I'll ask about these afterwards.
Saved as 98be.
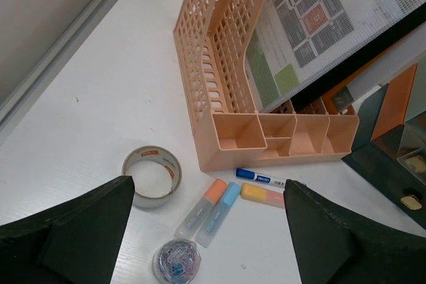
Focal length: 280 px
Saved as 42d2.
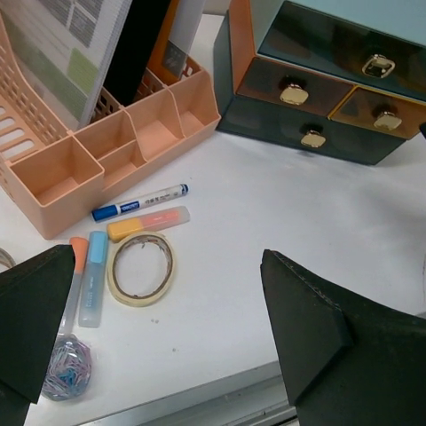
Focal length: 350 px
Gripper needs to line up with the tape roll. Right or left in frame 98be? Left.
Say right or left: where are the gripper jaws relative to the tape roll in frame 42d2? Right.
